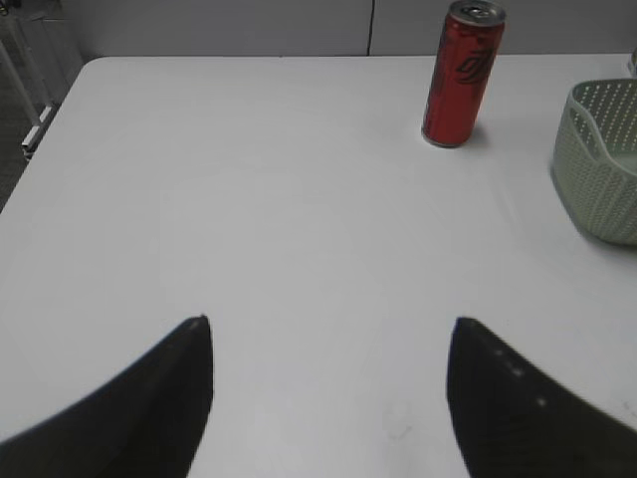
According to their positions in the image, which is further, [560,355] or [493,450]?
[560,355]

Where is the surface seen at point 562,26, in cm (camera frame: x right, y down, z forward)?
(33.1, -26.6, 67.0)

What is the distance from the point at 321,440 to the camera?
0.33 m

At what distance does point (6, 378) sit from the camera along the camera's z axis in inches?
14.06

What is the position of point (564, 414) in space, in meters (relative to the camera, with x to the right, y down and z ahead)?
(0.039, 0.030, 0.077)

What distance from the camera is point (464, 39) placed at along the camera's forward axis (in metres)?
0.46

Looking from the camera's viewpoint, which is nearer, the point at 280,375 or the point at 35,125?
the point at 280,375

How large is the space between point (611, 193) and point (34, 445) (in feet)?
1.45

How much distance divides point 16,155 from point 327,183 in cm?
153.7

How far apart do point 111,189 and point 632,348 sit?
476mm

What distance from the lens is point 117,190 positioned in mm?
488

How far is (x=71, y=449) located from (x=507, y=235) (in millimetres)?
435

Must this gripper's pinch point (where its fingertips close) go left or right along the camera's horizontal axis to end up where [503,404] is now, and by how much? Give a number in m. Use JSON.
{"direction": "right", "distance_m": 0.030}

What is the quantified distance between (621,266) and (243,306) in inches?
12.80

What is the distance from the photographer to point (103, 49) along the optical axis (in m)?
0.66

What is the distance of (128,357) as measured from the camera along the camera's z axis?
0.37 meters

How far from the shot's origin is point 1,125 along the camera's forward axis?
174.3 cm

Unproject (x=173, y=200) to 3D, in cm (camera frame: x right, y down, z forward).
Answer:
(-14.1, -2.2, 47.9)

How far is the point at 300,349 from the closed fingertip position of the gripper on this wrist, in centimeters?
26.1

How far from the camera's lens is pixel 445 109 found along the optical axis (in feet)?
1.70

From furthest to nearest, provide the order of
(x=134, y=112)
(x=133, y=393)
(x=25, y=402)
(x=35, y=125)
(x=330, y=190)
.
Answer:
(x=35, y=125) → (x=134, y=112) → (x=330, y=190) → (x=25, y=402) → (x=133, y=393)

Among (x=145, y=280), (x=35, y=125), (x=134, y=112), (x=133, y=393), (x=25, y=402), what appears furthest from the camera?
(x=35, y=125)

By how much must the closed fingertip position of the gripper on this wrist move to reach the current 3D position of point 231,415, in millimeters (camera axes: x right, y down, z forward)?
(-63, 98, 220)

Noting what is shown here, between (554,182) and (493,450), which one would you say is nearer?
(493,450)

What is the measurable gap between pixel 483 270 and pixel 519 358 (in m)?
0.34

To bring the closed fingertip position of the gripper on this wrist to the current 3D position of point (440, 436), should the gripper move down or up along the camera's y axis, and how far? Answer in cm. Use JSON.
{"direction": "down", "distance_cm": 10.8}

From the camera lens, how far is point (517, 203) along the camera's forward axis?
47.6 centimetres
